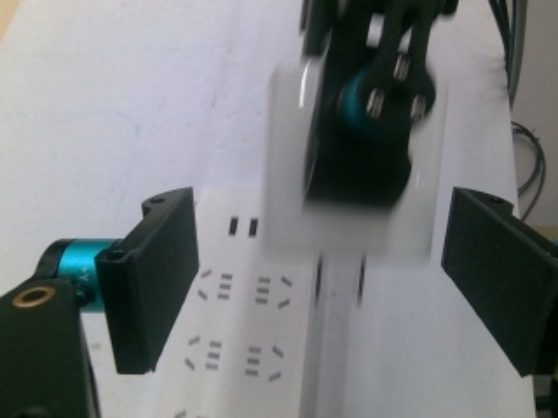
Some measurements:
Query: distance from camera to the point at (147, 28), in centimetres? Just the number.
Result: 38.0
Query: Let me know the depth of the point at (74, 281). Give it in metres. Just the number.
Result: 0.079
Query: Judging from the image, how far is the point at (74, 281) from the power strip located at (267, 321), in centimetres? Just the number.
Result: 16.6
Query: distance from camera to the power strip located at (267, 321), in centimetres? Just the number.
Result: 23.1
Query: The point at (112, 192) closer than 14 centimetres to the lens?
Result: Nope.
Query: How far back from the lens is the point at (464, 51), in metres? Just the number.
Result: 0.302
